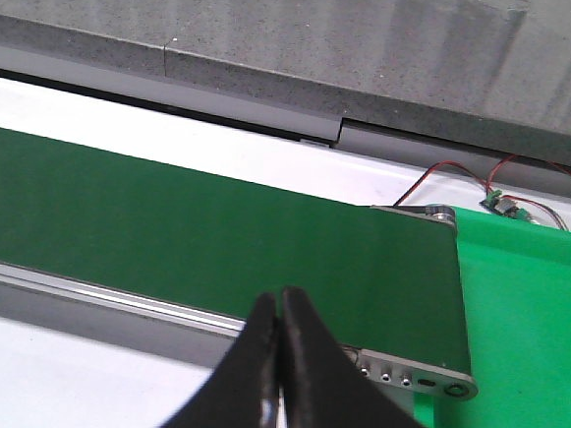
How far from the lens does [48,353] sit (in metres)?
0.380

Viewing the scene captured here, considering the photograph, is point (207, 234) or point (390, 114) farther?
point (390, 114)

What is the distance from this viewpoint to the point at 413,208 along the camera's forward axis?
0.457 meters

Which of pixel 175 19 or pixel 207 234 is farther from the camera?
pixel 175 19

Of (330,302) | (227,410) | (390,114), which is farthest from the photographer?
(390,114)

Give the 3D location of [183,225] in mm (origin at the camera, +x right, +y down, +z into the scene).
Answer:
(-84, 10, 398)

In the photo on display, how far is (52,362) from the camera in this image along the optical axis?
375 millimetres

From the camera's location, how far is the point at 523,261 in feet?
1.682

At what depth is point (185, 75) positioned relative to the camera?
0.589 metres

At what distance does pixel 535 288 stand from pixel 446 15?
19.81 inches

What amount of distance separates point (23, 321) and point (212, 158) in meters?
0.272

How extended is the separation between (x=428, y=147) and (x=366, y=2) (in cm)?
33.0

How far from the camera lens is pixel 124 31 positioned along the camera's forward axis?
596 millimetres

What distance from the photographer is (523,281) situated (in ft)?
1.614

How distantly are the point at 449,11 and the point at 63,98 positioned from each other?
0.626 m

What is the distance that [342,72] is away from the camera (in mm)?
588

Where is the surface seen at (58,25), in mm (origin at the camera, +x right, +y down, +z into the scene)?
(-279, -232, 586)

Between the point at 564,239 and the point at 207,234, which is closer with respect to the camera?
the point at 207,234

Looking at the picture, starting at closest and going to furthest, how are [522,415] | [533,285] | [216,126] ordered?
[522,415] < [533,285] < [216,126]

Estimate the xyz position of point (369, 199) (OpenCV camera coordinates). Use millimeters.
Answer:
(97, -17, 562)

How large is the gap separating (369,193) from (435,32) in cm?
32.2

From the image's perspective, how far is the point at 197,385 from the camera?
1.240ft

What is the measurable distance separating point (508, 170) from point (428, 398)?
357mm
